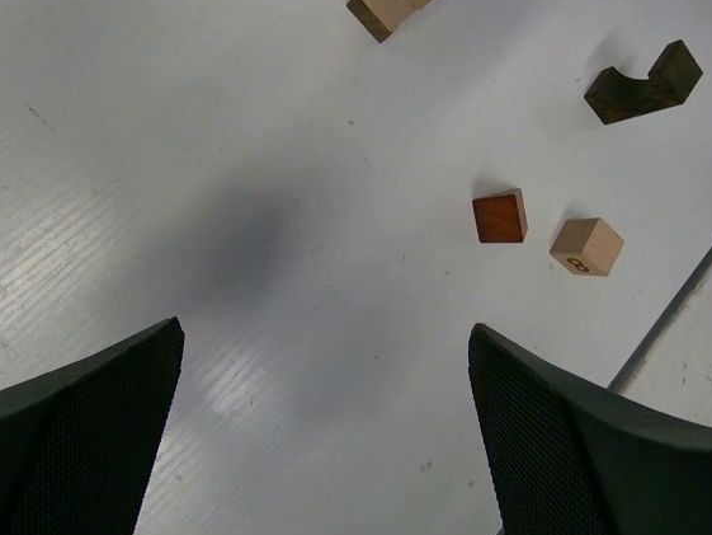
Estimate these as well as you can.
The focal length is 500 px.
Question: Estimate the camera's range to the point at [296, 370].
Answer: The depth is 28.6 cm.

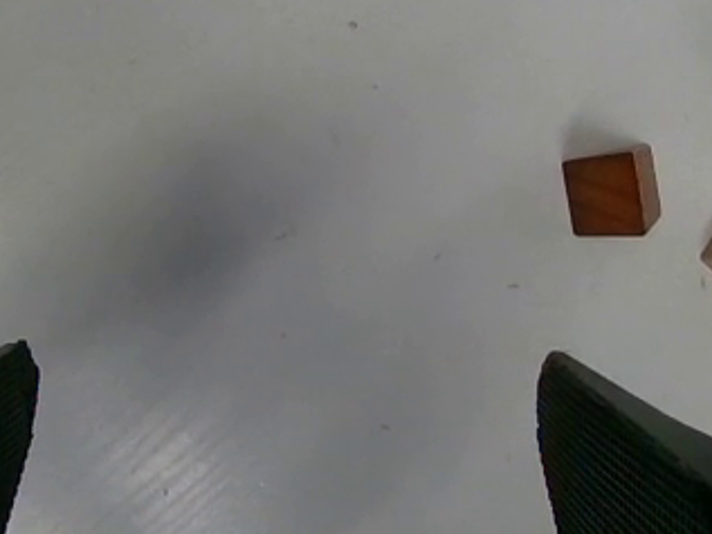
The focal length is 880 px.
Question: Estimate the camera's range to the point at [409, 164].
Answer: The depth is 31.6 cm.

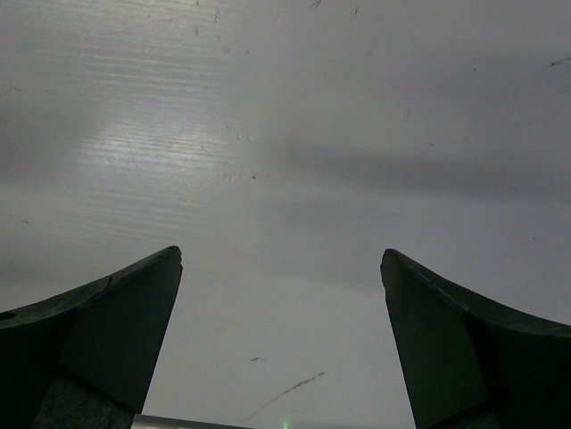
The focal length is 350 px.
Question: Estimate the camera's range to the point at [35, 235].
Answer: The depth is 24.3 cm.

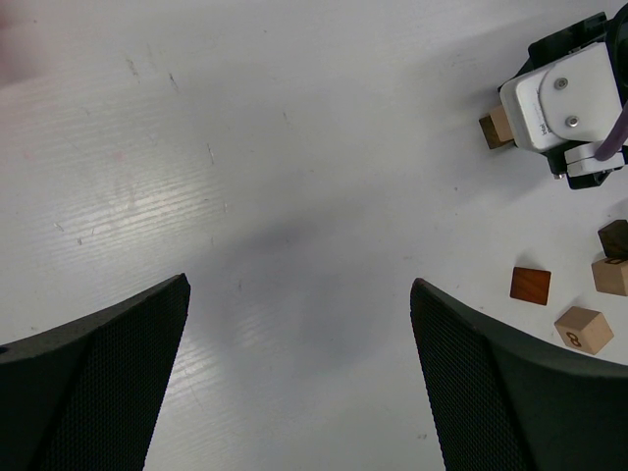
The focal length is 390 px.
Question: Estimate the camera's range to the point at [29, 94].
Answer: The depth is 25.5 cm.

